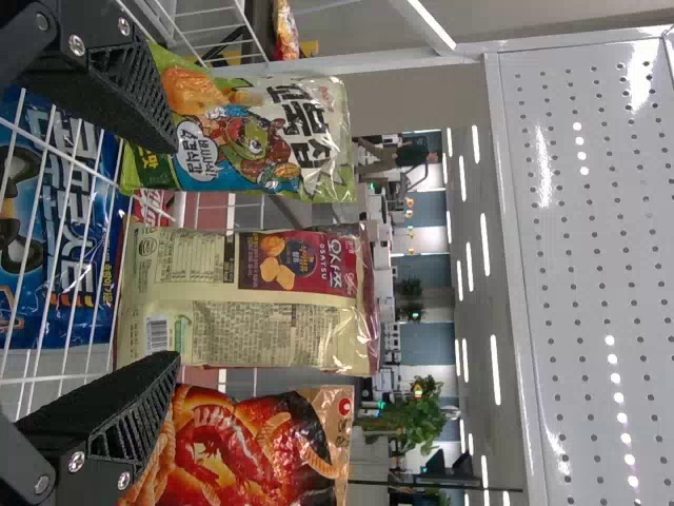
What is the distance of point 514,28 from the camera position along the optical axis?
1.716 m

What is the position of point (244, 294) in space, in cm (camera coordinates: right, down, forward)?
(-8.3, 3.8, 35.6)

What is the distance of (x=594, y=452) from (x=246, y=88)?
46.2cm

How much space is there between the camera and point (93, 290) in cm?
38.5

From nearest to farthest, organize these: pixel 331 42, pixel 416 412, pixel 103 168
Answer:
1. pixel 103 168
2. pixel 331 42
3. pixel 416 412

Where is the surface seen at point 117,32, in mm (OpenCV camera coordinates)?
(-62, -60, 113)

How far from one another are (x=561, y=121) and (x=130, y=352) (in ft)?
1.491

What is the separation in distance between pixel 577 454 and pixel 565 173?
25.3 cm

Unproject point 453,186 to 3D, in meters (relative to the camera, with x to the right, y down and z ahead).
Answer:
(1.901, -1.102, 7.076)

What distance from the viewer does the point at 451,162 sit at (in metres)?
7.105

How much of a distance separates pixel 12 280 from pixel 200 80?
0.248 m

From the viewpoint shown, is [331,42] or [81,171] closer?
[81,171]

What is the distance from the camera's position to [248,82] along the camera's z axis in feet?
1.436

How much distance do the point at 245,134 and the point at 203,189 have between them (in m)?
0.065

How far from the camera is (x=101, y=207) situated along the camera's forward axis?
0.385 m

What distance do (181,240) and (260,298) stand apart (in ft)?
0.276

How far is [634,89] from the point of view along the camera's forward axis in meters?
0.408

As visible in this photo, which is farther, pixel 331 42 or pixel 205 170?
pixel 331 42

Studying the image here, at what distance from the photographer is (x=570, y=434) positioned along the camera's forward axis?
1.137 ft

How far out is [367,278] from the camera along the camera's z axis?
16.19 inches

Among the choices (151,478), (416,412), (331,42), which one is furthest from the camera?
(416,412)

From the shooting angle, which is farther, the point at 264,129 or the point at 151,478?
the point at 264,129

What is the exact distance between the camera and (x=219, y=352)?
35.4 centimetres
